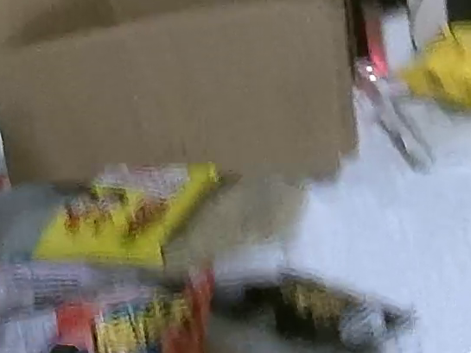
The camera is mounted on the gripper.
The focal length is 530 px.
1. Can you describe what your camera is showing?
It is a blurry close-up of colourful packets lying near brown cardboard on a white surface.
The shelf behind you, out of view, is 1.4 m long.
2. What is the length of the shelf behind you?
1.4 m
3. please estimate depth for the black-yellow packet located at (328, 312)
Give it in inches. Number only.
9.6
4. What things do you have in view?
Brown cardboard, colourful packets, a white surface
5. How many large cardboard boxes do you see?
One
